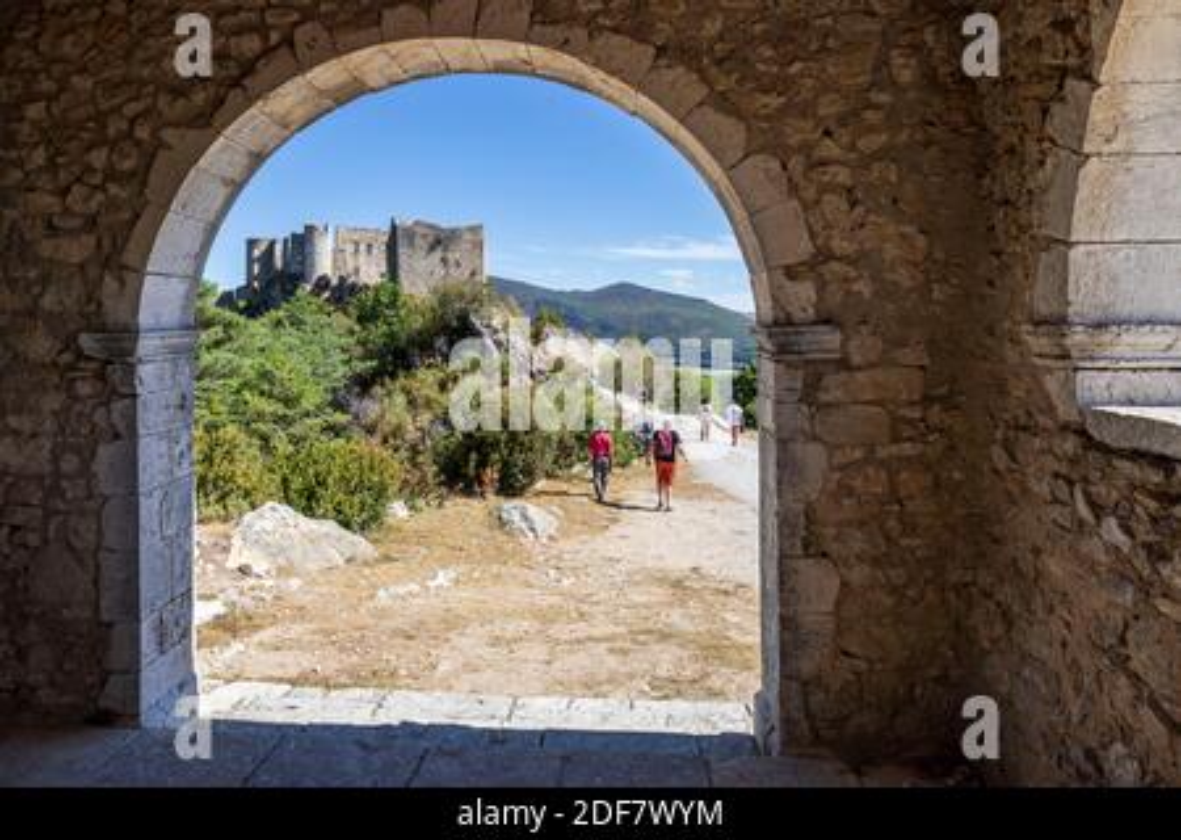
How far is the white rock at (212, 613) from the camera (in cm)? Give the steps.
Endpoints: (193, 611), (227, 611)
True size ≈ 22.8 cm
Apparent size = 227 - 193 = 34 px
Focal length ≈ 920 px
Depth = focal length · true size / apparent size = 920 · 22.8 / 34 = 616.9 cm
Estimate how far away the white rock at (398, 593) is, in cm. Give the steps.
Endpoints: (375, 597), (421, 587)
True size ≈ 37.1 cm
Apparent size = √((421 - 375)² + (597 - 587)²) = 47 px
Depth = focal length · true size / apparent size = 920 · 37.1 / 47 = 726.2 cm
